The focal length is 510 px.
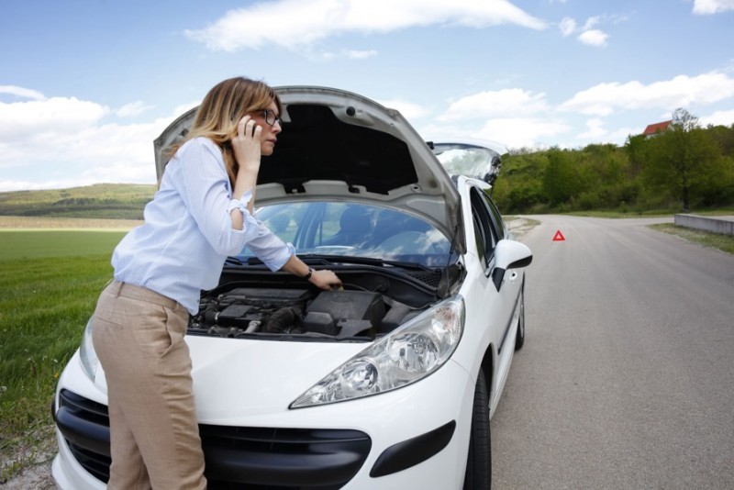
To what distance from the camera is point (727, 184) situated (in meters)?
45.0

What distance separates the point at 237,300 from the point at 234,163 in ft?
4.03

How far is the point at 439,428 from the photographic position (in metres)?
1.74

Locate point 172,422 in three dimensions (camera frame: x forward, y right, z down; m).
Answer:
(1.55, -0.59, 0.54)

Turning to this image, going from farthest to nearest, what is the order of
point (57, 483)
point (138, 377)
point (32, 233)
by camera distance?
point (32, 233)
point (57, 483)
point (138, 377)

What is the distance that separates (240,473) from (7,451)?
2009 mm

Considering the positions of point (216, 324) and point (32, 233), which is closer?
point (216, 324)

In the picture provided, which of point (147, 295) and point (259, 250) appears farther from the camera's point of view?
point (259, 250)

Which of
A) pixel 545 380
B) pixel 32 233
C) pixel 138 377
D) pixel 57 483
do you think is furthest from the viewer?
pixel 32 233

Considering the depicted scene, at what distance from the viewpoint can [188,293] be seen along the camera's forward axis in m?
1.62

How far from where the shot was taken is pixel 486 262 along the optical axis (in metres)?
3.17

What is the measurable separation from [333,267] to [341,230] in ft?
1.39

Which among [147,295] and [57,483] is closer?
[147,295]

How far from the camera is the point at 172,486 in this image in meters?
1.56

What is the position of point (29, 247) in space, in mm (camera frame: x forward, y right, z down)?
(12844, -8534, 58)

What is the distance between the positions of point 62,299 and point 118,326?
6.50 metres

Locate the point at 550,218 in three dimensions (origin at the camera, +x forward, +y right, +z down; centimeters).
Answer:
(3928, 1417, -202)

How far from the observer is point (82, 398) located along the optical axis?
1.98m

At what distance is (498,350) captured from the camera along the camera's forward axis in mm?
2842

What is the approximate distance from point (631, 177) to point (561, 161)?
10.1 meters

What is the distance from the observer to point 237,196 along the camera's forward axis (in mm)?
1592

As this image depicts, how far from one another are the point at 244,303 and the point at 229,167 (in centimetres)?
121

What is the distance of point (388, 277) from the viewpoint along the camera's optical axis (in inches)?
111
